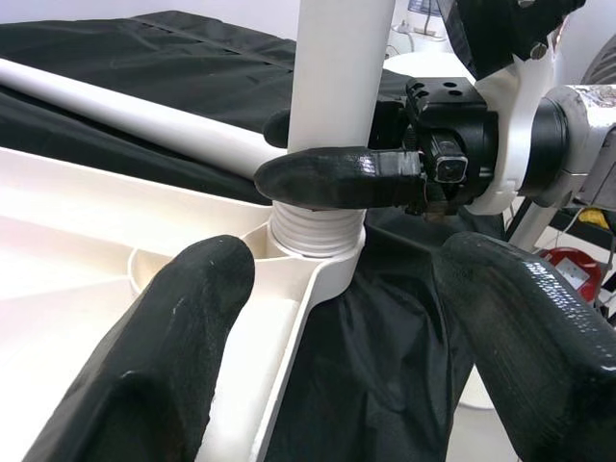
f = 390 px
Input: i need the depth for the leg located at (x=337, y=87)
Output: 6.2 inches
Input: Tell me the distance from the viewpoint to the spot at (x=102, y=275).
Output: 7.5 inches
Input: What is the Euclidean distance between the leg located at (x=337, y=87) and the spot at (x=191, y=324)?
Output: 4.7 inches
Input: Of the spot at (x=191, y=324) and the spot at (x=481, y=211), which is a longer way from the camera?
Output: the spot at (x=481, y=211)
